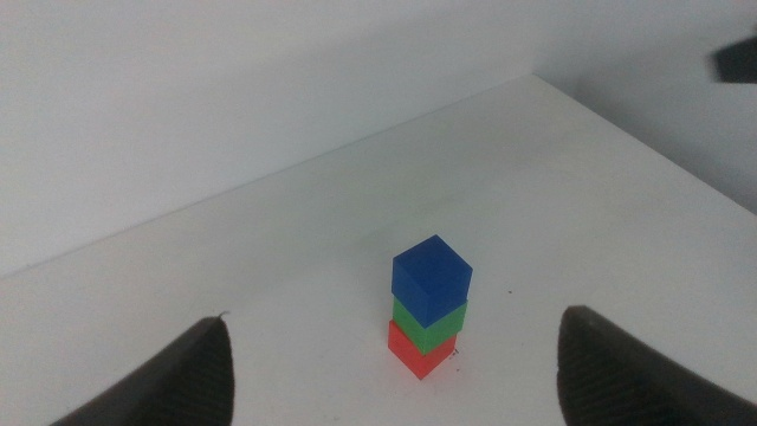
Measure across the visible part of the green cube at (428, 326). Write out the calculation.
Real span ≈ 6.0 cm
Endpoints: (398, 325), (460, 329)
Apparent span = √((460 − 398)² + (329 − 325)²) = 62 px
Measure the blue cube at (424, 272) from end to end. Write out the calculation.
Real span ≈ 6.7 cm
Endpoints: (406, 252), (456, 307)
Apparent span = √((456 − 406)² + (307 − 252)²) = 74 px
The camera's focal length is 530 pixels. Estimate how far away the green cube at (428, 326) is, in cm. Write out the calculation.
Distance = focal length × real span ÷ apparent span = 530 × 6.0 ÷ 62 = 51.3 cm
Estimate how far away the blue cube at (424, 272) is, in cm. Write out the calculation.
Distance = focal length × real span ÷ apparent span = 530 × 6.7 ÷ 74 = 48.0 cm
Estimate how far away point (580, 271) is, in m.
0.632
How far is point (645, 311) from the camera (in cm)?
59.3
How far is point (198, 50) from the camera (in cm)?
59.7
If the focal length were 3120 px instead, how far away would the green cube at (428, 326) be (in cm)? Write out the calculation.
Distance = focal length × real span ÷ apparent span = 3120 × 6.0 ÷ 62 = 301.9 cm
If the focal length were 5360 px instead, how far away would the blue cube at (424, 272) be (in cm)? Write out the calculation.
Distance = focal length × real span ÷ apparent span = 5360 × 6.7 ÷ 74 = 485.3 cm
